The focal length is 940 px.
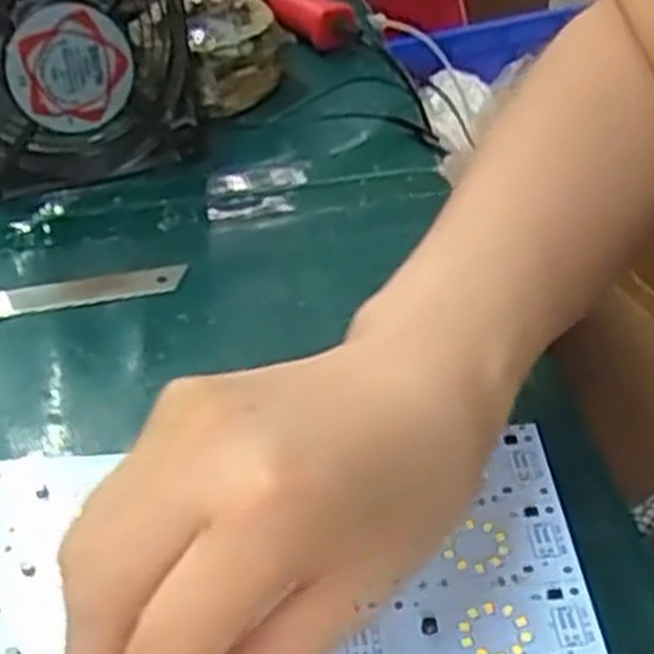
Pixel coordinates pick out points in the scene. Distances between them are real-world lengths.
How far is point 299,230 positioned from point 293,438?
289 millimetres

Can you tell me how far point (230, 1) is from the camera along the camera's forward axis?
0.608 m

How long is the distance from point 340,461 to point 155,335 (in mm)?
231

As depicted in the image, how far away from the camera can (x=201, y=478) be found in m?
0.200

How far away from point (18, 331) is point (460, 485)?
10.19 inches

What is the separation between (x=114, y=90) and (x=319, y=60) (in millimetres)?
159

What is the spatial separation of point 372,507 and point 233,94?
401mm

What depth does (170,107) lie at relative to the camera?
51.9 cm

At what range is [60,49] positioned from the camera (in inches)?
18.76

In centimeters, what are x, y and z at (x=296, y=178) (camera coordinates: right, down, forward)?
(-1.7, -7.5, 52.3)

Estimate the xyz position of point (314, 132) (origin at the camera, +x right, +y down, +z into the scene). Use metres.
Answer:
(-0.007, -0.102, 0.547)

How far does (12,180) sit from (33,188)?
0.037 feet

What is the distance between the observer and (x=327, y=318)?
430 mm

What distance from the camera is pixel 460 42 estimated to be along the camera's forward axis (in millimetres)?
1504

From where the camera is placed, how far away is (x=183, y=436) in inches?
8.29

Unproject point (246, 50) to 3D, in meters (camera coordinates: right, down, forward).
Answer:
(-0.045, -0.149, 0.561)

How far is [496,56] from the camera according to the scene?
1554mm

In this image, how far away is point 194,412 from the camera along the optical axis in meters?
0.216
